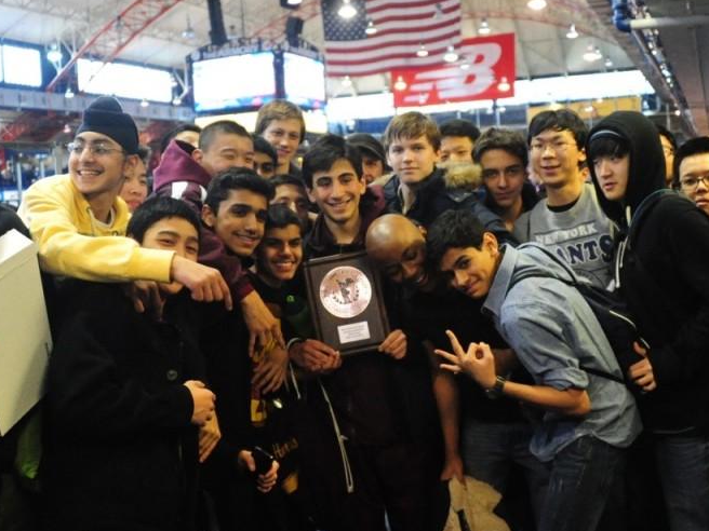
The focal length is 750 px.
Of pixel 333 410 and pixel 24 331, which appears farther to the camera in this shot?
pixel 333 410

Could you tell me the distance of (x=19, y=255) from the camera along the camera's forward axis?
6.70 ft

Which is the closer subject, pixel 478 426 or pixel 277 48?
pixel 478 426

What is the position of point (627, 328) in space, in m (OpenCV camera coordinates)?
(0.96, 0.22, 2.65)

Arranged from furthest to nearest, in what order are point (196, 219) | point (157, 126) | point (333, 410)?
point (157, 126) → point (333, 410) → point (196, 219)

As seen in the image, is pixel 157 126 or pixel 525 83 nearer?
pixel 157 126

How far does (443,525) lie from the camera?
9.79 ft

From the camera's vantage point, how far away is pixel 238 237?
9.51 ft

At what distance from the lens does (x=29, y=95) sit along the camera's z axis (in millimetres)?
22468

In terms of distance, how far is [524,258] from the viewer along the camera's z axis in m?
2.66

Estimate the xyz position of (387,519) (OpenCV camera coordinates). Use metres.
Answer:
(0.15, 1.19, 3.53)

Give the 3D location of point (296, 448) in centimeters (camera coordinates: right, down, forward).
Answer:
(-23, 72, 300)

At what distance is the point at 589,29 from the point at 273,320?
27938 mm

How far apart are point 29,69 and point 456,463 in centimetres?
2468

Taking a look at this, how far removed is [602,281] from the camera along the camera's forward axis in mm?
2965

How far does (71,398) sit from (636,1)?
21.9 feet

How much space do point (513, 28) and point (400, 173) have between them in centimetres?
3180

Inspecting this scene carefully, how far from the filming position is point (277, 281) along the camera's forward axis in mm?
3065

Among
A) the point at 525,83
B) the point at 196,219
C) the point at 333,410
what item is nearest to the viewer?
the point at 196,219

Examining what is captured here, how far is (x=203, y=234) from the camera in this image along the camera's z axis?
2747 mm

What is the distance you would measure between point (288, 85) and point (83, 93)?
11981mm

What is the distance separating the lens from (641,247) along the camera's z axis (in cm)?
267

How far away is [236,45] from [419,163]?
43.6 feet
